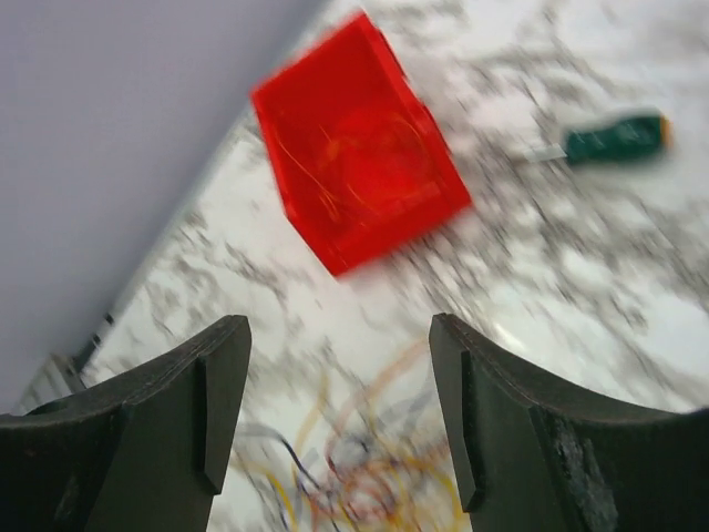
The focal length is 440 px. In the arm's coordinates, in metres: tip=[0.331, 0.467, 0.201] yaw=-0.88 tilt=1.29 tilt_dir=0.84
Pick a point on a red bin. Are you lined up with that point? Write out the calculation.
Red bin: at (368, 180)
Going straight down, the gripper lands at: (465, 383)
Offset right in the picture ≈ -0.067 m
Offset up in the picture ≈ 0.180 m
Picture right, in the arm's axes = (cos(yaw), sin(yaw)) = (cos(-0.88), sin(-0.88)) = (0.637, -0.771)
Picture up, in the arm's axes = (-sin(yaw), cos(yaw)) = (0.771, 0.637)
Move = offset right × picture right + offset up × picture up = -0.067 × (0.637, -0.771) + 0.180 × (0.771, 0.637) = (0.096, 0.166) m
Goal = tip + move = (0.331, 0.467) + (0.096, 0.166) = (0.427, 0.633) m
Length of the move = √(0.096² + 0.166²) = 0.192 m
Lined up (within 0.02 m)? 0.192 ≥ 0.02, so no
